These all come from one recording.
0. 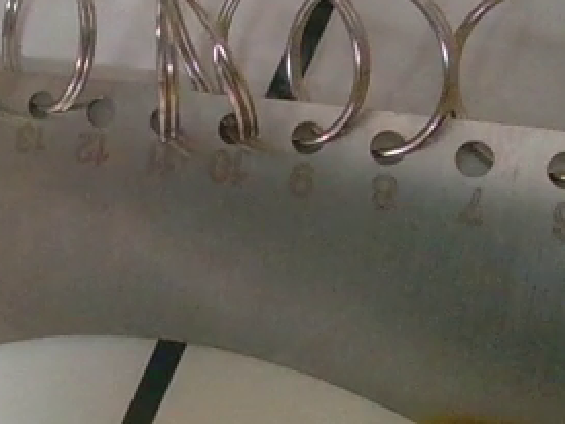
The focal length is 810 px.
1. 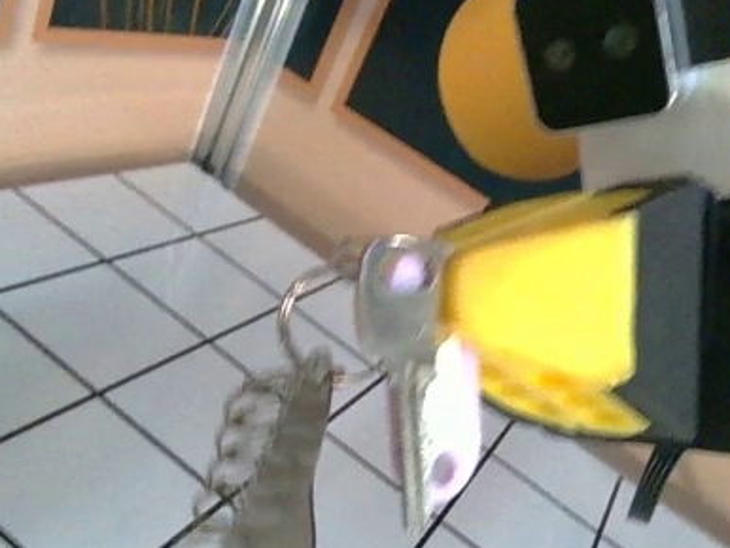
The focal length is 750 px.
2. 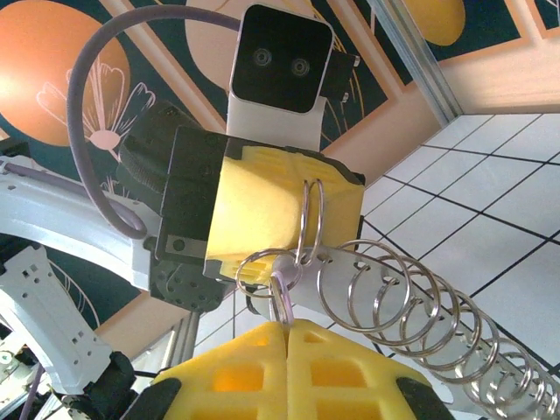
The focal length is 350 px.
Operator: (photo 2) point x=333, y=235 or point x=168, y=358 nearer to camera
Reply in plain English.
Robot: Point x=333, y=235 and point x=168, y=358 differ in depth, and the closer of them is point x=333, y=235.
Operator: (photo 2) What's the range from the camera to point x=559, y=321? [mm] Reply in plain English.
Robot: From the lens, point x=559, y=321 is about 271 mm away.
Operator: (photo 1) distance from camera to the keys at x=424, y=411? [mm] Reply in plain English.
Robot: The keys at x=424, y=411 is at a depth of 133 mm.
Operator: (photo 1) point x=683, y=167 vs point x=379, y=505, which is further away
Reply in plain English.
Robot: Depth comparison of point x=683, y=167 and point x=379, y=505: the farther is point x=379, y=505.
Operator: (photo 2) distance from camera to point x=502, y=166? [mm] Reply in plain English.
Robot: Point x=502, y=166 lies at roughly 476 mm from the camera.
